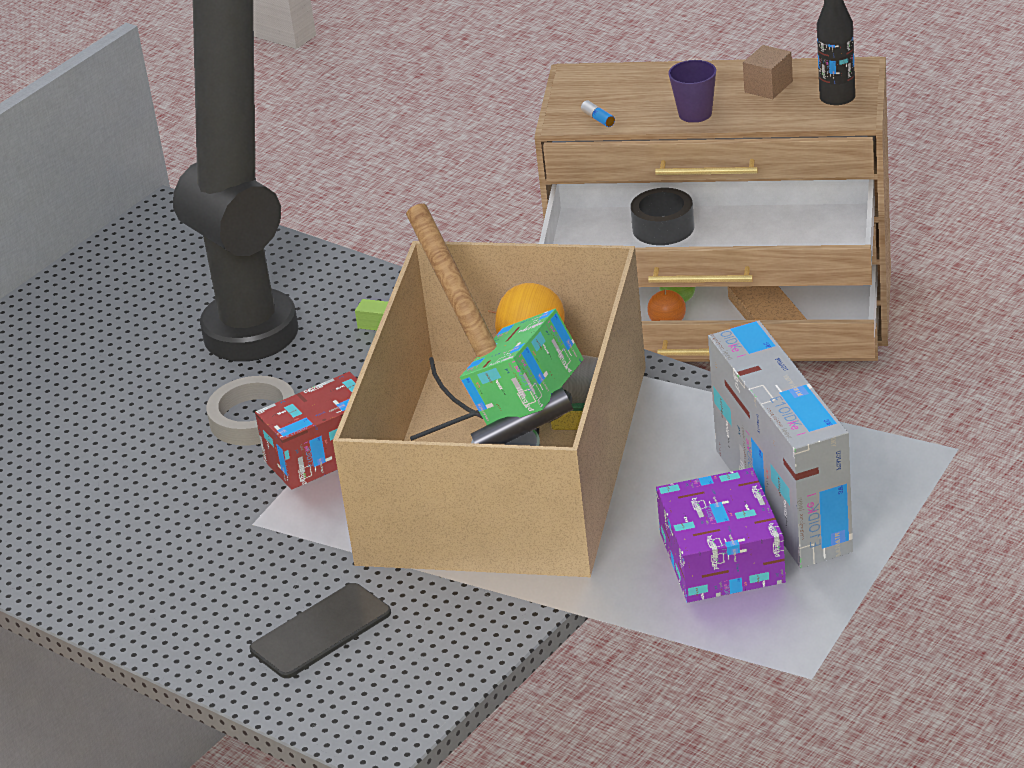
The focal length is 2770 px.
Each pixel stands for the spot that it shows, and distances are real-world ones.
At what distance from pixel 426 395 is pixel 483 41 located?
2.690 meters

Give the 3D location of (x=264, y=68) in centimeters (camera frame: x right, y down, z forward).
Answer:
(-52.0, -66.3, 581.7)

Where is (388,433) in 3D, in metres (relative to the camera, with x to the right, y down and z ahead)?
(-0.138, 0.055, 3.094)

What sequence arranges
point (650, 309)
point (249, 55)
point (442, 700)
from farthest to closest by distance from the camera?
point (650, 309), point (249, 55), point (442, 700)

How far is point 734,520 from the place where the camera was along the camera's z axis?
9.472 feet

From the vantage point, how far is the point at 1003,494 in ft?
14.542

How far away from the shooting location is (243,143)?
3195 millimetres

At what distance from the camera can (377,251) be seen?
5200 millimetres

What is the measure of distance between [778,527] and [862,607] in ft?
4.638

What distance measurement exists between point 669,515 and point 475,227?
238.0 centimetres

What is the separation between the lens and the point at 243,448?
318.6 cm

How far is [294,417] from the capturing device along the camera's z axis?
310.2 centimetres

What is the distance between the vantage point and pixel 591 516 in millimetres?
2931

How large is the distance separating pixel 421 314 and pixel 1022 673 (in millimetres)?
1325

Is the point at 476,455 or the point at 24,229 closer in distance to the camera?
the point at 476,455

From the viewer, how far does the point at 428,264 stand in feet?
10.500
